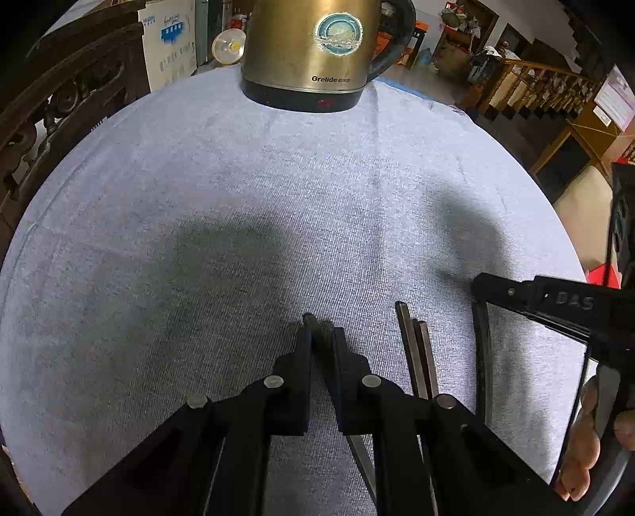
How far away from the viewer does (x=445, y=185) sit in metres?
0.211

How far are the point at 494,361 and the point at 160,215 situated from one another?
0.268 m

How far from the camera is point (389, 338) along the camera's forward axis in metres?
0.136

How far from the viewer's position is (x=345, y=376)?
0.087 metres

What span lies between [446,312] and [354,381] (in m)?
0.101

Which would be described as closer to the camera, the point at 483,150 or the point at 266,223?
the point at 266,223

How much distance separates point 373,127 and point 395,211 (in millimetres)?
127

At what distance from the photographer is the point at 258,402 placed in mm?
70

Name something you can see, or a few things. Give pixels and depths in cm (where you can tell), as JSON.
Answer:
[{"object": "grey cloth", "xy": [239, 238], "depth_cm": 14.6}, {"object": "single dark chopstick", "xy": [308, 320], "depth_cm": 13.1}, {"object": "brass-coloured kettle", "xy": [314, 51]}]

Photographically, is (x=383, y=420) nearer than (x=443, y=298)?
Yes

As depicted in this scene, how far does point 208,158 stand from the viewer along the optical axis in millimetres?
172

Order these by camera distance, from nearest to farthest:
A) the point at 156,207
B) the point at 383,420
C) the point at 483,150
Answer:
the point at 383,420 → the point at 156,207 → the point at 483,150

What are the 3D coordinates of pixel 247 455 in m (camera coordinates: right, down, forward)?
(-0.018, 0.049, 0.049)

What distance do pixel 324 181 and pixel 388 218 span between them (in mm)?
56

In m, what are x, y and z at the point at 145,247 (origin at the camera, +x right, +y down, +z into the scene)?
(-0.113, -0.017, 0.131)

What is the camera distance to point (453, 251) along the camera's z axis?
175 mm

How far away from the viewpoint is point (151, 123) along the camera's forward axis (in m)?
0.187

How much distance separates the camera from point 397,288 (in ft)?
0.494
